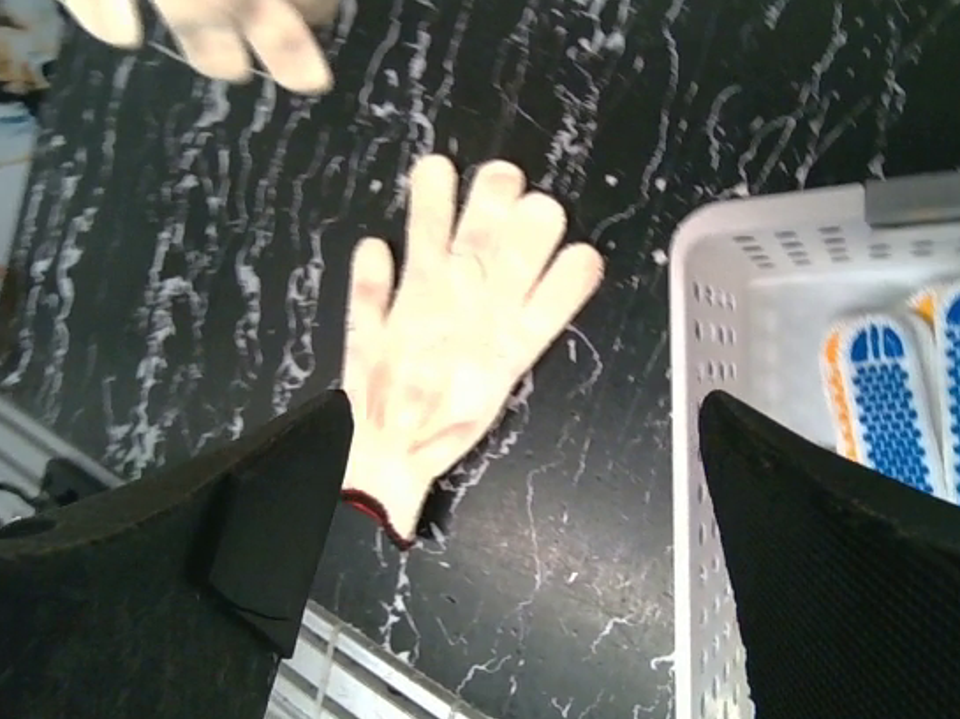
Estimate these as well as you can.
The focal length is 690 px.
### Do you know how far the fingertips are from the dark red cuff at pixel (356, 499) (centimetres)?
29.0

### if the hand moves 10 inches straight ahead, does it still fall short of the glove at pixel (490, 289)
no

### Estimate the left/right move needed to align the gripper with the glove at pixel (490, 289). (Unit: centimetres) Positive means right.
-2.3

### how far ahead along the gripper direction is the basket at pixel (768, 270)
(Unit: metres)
0.126

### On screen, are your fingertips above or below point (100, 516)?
above

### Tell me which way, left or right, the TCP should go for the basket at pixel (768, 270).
right

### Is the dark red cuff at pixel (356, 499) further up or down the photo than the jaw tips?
down

